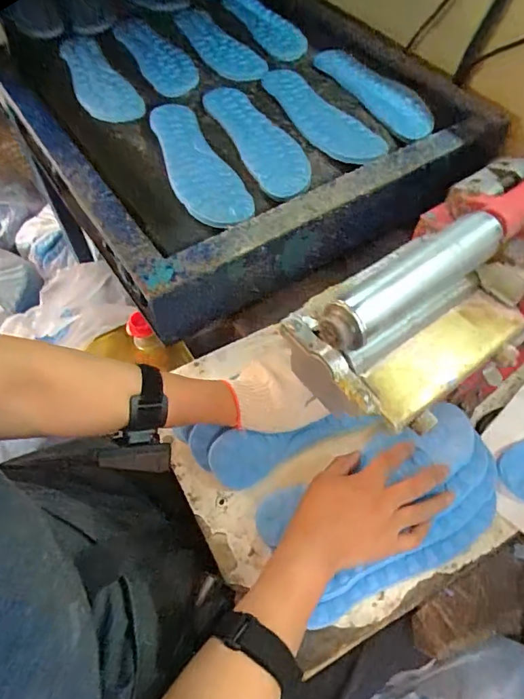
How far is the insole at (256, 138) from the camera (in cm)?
66.0
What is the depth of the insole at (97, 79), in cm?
73.2
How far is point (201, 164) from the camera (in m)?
0.618
